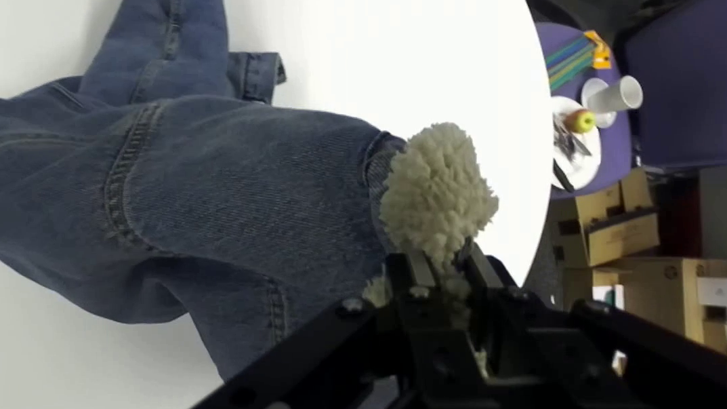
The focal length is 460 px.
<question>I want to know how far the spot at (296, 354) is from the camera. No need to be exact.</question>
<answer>10 centimeters.</answer>
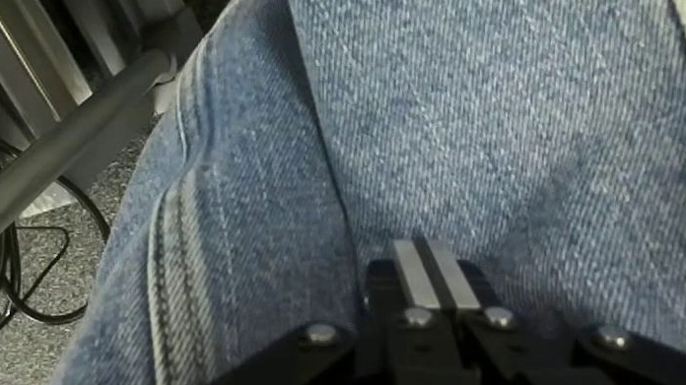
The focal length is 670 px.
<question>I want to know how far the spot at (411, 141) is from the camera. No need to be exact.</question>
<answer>17 centimeters.</answer>
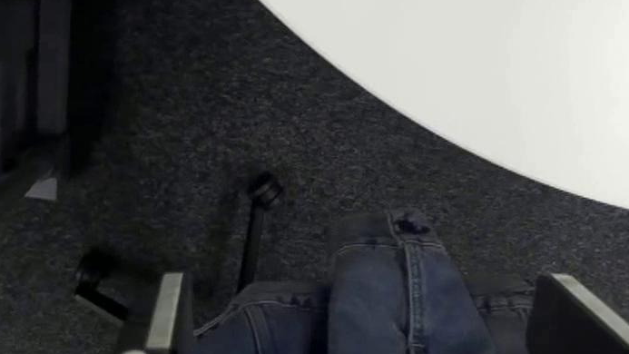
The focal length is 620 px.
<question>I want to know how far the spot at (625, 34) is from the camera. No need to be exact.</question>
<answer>44 centimeters.</answer>
